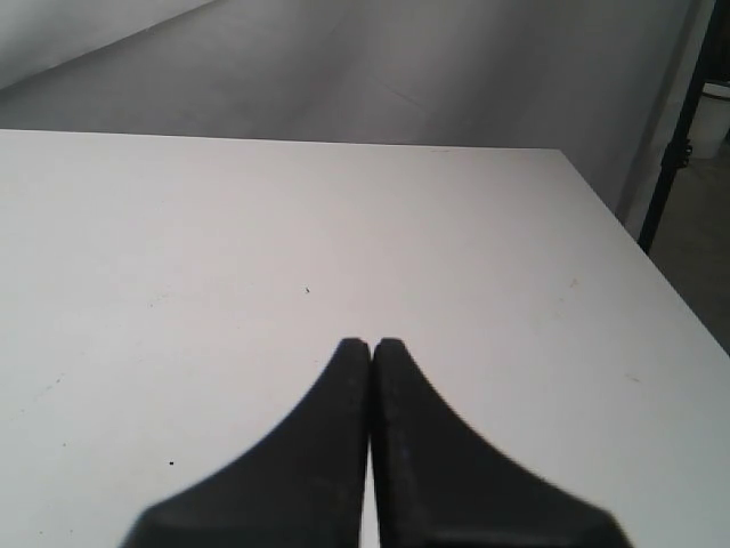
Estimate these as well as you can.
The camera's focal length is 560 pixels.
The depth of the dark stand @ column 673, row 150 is 0.881 m.
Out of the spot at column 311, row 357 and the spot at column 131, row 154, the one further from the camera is the spot at column 131, row 154.
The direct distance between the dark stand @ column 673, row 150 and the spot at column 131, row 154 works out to 0.781 m.
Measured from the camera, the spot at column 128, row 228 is 0.490 m away.
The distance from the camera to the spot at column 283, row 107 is 0.858 m.
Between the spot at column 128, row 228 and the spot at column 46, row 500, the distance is 0.254 m.
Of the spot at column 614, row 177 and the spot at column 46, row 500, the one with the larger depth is the spot at column 614, row 177.
